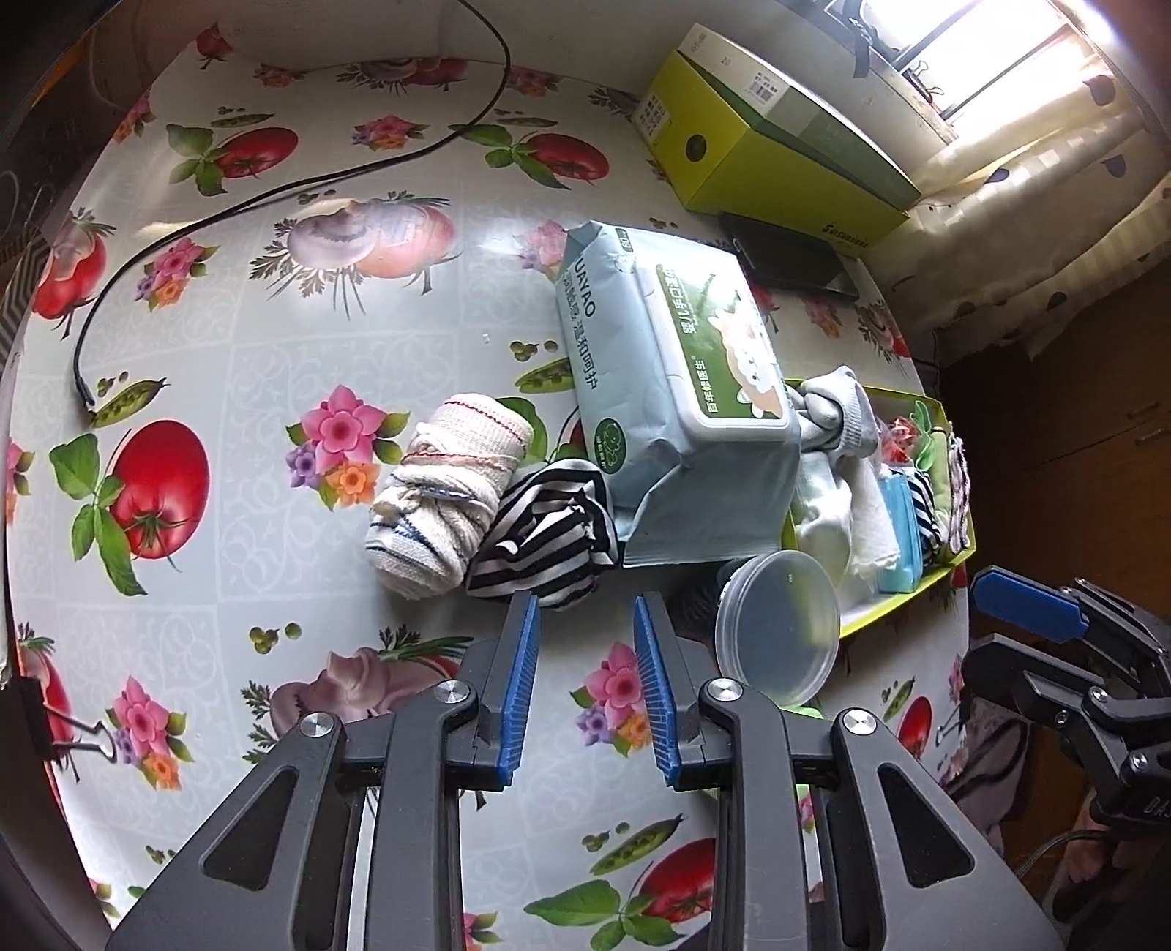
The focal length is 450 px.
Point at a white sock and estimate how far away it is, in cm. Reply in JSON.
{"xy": [432, 516], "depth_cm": 15.2}
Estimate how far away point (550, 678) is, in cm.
19.1
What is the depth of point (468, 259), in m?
0.227
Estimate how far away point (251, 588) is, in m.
0.153
